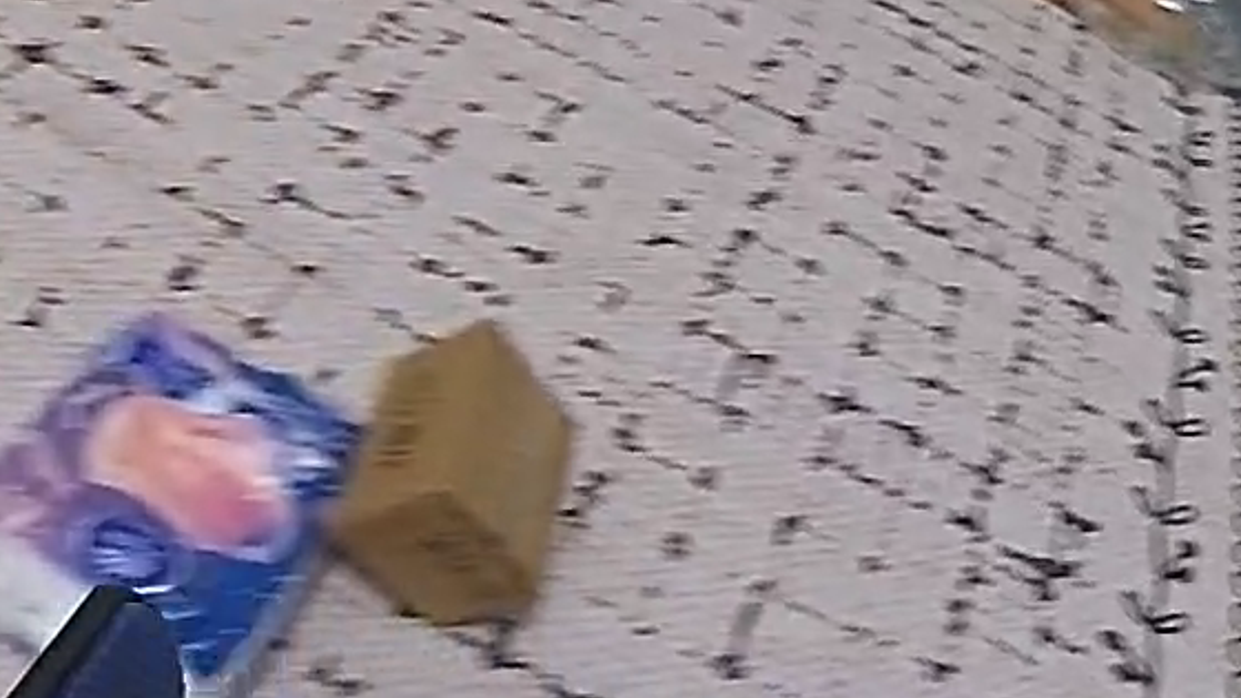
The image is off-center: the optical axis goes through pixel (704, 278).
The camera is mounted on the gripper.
Question: pos of the small blue-and-purple tissue packet relative to cam, x forward, y left, z up, in centimetres
Answer: (22.0, 9.7, -4.9)

